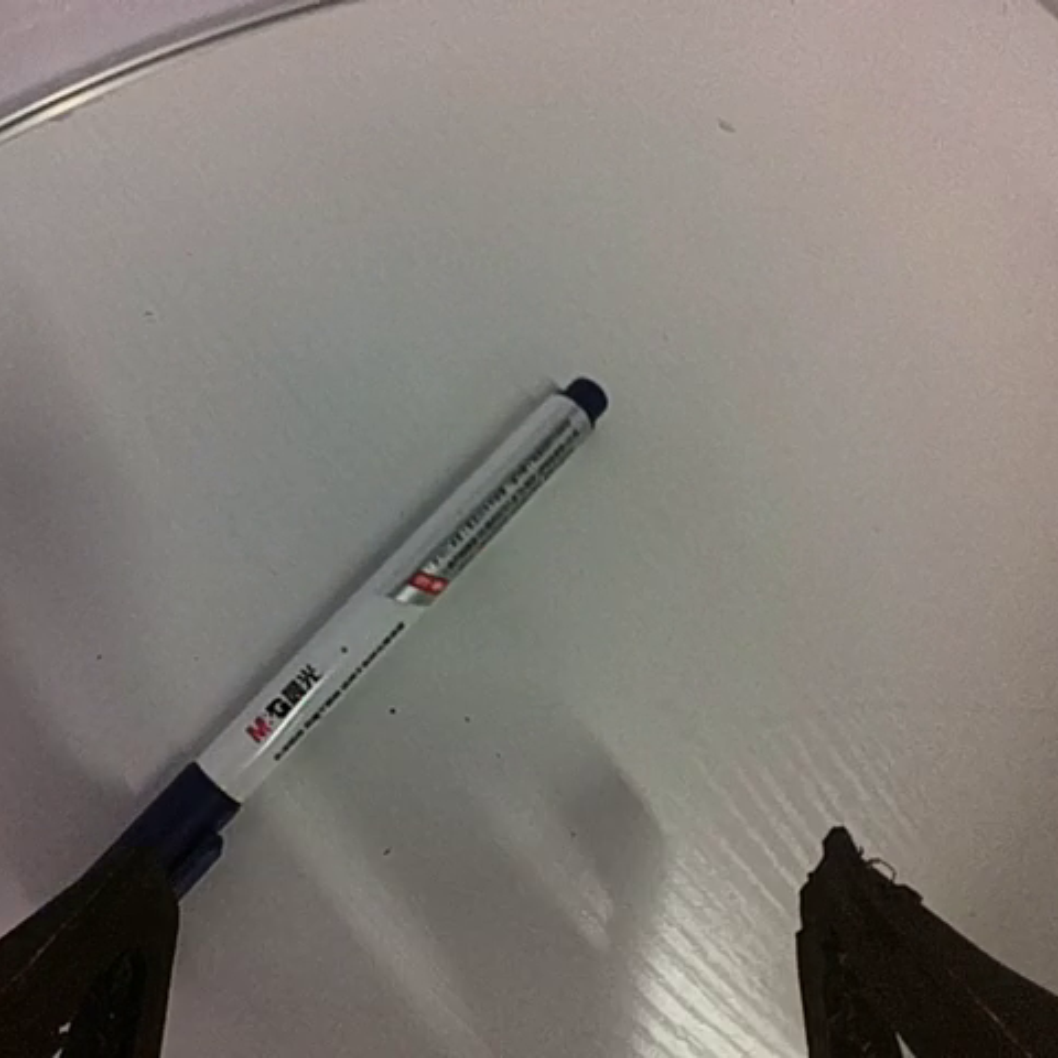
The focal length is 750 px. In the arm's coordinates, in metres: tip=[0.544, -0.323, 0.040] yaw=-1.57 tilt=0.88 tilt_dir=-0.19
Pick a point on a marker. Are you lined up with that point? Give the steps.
Marker: pixel (184, 825)
Spot straight below the gripper: (462, 883)
Offset right in the image ≈ -0.045 m
Offset up in the image ≈ 0.007 m
Image right, in the arm's axes = (cos(yaw), sin(yaw)) = (cos(-1.57), sin(-1.57)) = (0.001, -1.000)
Image up, in the arm's axes = (-sin(yaw), cos(yaw)) = (1.000, 0.001)
Move = offset right × image right + offset up × image up = -0.045 × (0.001, -1.000) + 0.007 × (1.000, 0.001) = (0.007, 0.045) m
New position = tip + move = (0.544, -0.323) + (0.007, 0.045) = (0.551, -0.278) m
Distance to move = √(0.007² + 0.045²) = 0.046 m
Lined up (within 0.02 m)? 0.046 ≥ 0.02, so no
